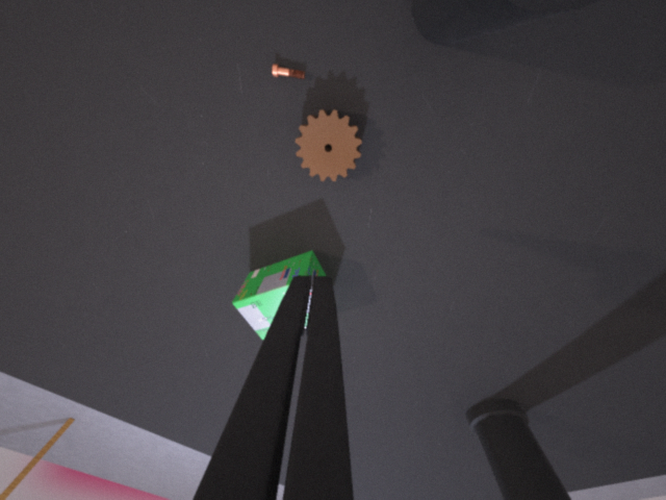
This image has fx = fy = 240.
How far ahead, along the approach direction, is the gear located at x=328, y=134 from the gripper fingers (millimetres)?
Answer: around 111 mm
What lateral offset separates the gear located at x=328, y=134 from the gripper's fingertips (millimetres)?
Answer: 3 mm right
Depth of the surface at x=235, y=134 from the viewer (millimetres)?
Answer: around 203 mm
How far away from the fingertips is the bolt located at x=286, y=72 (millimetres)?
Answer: around 159 mm
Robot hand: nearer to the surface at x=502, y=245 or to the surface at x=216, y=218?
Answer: the surface at x=216, y=218
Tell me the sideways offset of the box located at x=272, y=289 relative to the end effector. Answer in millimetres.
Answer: 49 mm left
